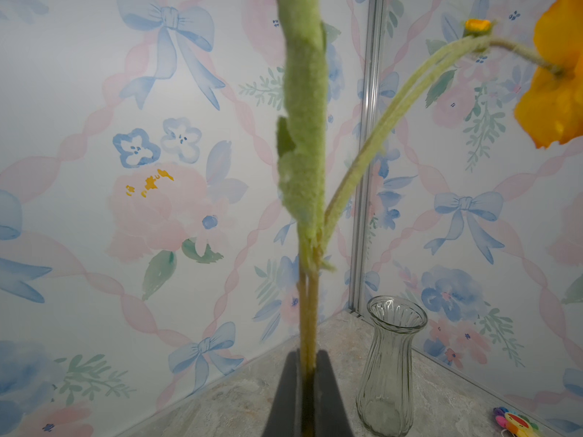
1. Can you see whether point (x=574, y=240) or point (x=555, y=87) is farther from the camera?
point (x=574, y=240)
2. How far is point (x=557, y=408) from me, looking through this camera (m)?
0.469 meters
3. Estimate the distance between the camera and point (x=486, y=166). I need it in m.
0.525 meters
4. Looking at this photo, what's the depth of point (x=490, y=396) (m)?
0.491 meters
5. Is point (x=532, y=338) at less than 0.2 meters from the camera? Write 1 for yes and 0 for no.
0
